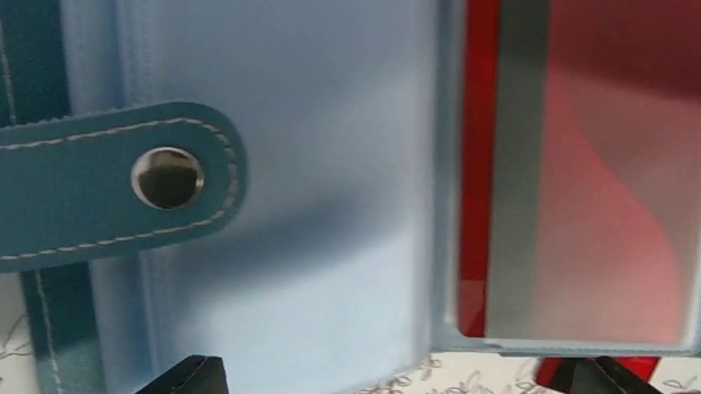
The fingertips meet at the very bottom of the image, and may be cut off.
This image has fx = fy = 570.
Operator question: how far should I jog the arm left/right and up/down to center on the red card located at (608, 131)? Give it in m.
Slide 0.045 m to the right and 0.029 m up.

how should u move the fingers to reach the holder located at (16, 26) (side, height, depth)
Give it in m.
It needs 0.059 m to the left, 0.057 m up and 0.015 m forward.

find the forward offset of the red card located at (608, 131) from the fingertips along the gripper's pointing direction
Give it in m.
Close to 0.045 m.

